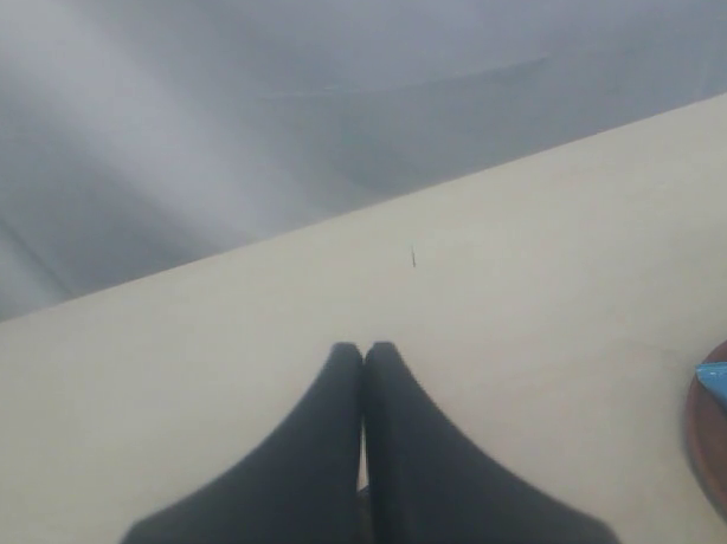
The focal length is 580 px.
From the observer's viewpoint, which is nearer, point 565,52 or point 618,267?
point 618,267

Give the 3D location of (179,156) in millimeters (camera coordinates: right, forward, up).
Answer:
(-211, 665, 132)

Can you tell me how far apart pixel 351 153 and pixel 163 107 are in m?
0.220

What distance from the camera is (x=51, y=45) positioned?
22.09 inches

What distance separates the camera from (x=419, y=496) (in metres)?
0.064

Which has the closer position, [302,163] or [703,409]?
[703,409]

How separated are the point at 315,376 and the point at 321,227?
16.4 cm

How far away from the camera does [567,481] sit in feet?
1.131

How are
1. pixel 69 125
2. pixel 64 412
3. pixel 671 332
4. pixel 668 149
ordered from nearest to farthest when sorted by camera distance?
1. pixel 671 332
2. pixel 64 412
3. pixel 668 149
4. pixel 69 125

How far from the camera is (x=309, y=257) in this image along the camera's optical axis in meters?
0.520

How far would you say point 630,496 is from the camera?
333 millimetres

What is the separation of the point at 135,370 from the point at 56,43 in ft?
1.095

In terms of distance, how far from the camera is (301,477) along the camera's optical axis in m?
0.069

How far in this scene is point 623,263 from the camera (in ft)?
1.464

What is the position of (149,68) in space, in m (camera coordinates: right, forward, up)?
(-0.219, 0.594, 0.210)

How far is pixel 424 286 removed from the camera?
1.538ft

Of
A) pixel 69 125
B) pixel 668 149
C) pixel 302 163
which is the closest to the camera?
pixel 668 149

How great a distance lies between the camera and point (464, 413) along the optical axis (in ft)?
1.270

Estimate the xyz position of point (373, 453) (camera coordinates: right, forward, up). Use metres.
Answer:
(0.002, 0.090, -0.027)

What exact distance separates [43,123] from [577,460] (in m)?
0.589

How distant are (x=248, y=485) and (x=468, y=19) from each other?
652mm

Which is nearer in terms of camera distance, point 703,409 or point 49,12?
point 703,409

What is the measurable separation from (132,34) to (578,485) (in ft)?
1.804
